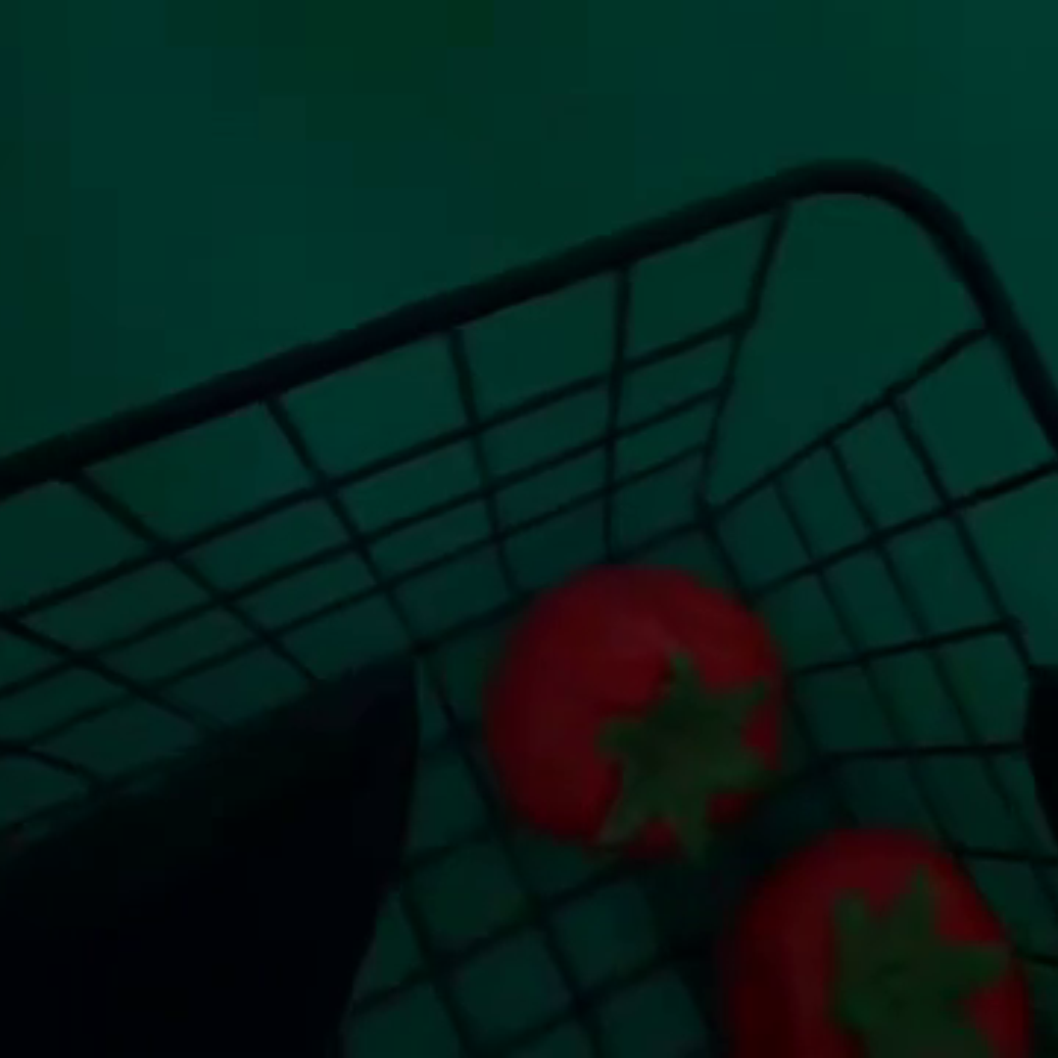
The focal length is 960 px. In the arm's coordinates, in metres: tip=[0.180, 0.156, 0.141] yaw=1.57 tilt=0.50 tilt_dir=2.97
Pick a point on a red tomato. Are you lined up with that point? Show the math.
Red tomato: pixel (639, 677)
Spot straight below the gripper: (652, 679)
Error right in the picture ≈ -0.003 m
Error up in the picture ≈ 0.000 m
Picture right, in the arm's axes = (cos(yaw), sin(yaw)) = (cos(1.57), sin(1.57)) = (0.001, 1.000)
Picture up, in the arm's axes = (-sin(yaw), cos(yaw)) = (-1.000, 0.001)
Move = error right · picture right + error up · picture up = -0.003 · (0.001, 1.000) + 0.000 · (-1.000, 0.001) = (0.000, -0.003) m
New position = tip + move = (0.180, 0.156) + (0.000, -0.003) = (0.180, 0.153) m
Length of the move = √(0.000² + (-0.003)²) = 0.003 m
Lined up (within 0.02 m)? 0.003 < 0.02, so yes
